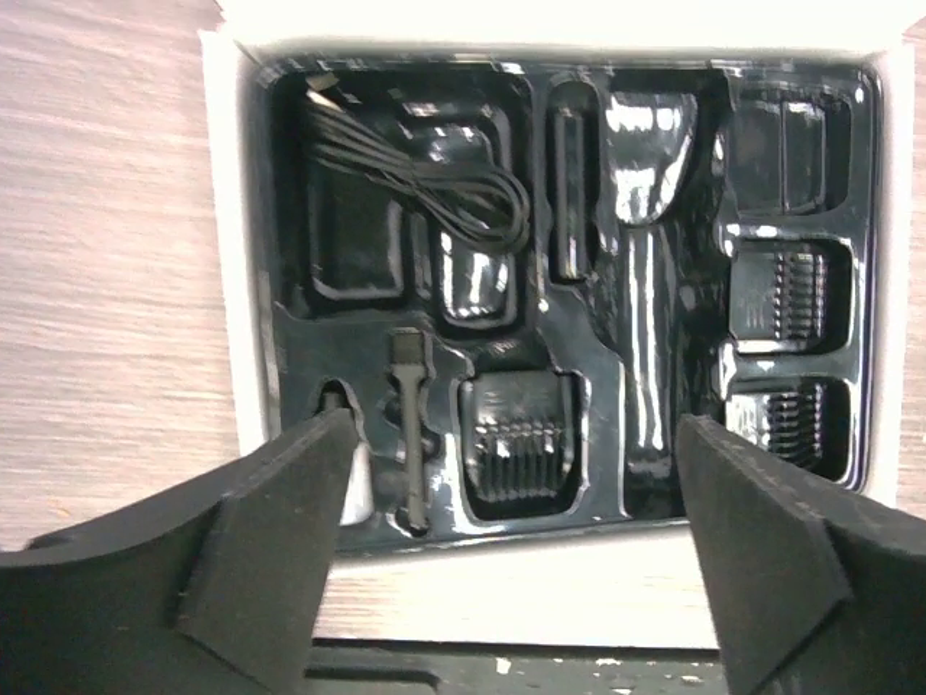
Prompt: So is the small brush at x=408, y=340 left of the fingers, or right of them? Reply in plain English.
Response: The small brush at x=408, y=340 lies to the gripper's left.

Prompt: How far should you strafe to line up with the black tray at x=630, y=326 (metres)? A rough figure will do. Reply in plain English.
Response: The sideways correction needed to align the end effector with the black tray at x=630, y=326 is 0.05 metres right.

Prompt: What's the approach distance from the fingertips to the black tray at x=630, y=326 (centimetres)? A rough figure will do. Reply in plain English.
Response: In the gripper's forward direction, the gap from the tips to the black tray at x=630, y=326 measures 10 centimetres.

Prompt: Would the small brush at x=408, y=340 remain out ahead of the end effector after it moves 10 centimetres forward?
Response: No

